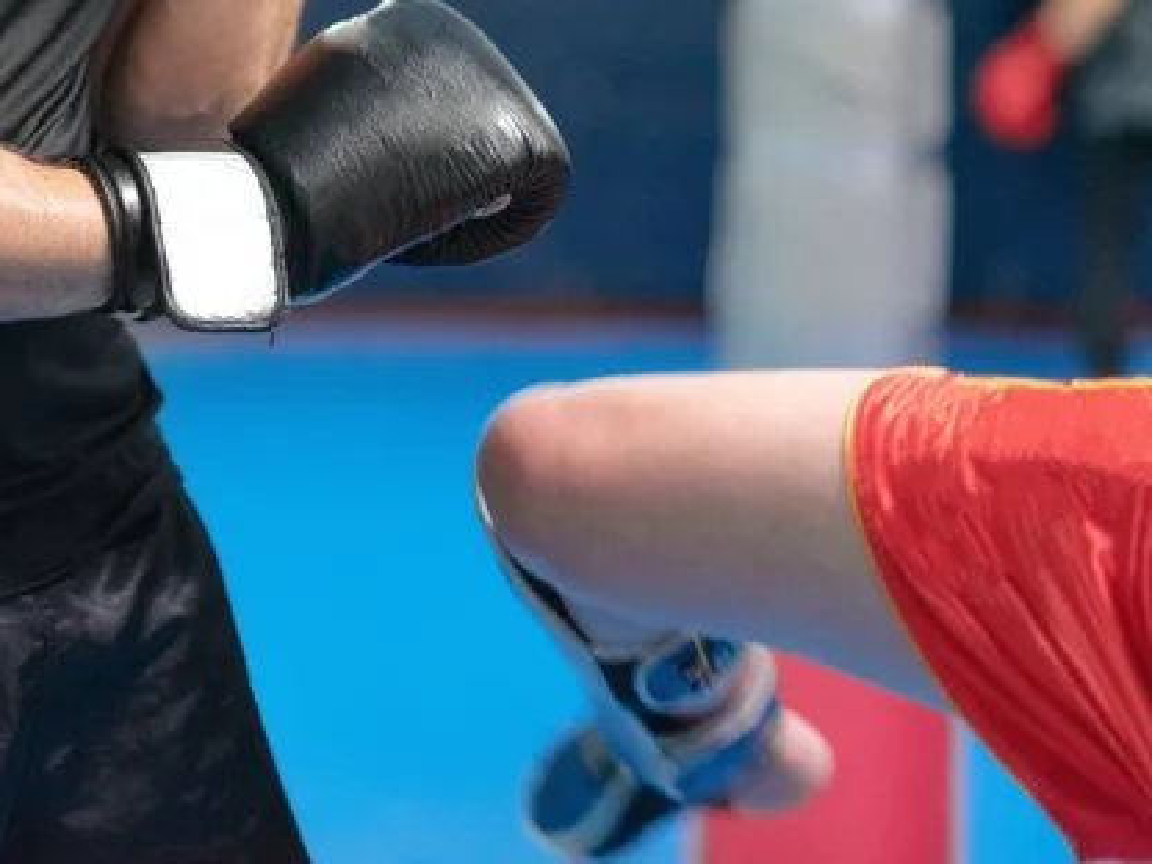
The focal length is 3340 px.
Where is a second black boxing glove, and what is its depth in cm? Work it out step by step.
Pixel: (336, 175)
Opposite edges: (114, 264), (535, 98)
Size in pixels = √((535 − 114)² + (264 − 98)²) = 453 px
Physical size ≈ 28.0 cm
Distance = focal length × physical size ÷ size in pixels = 3340 × 28.0 ÷ 453 = 206.4 cm
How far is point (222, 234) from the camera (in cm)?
199.9
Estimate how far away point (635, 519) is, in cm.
208.0
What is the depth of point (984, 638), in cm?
199.1
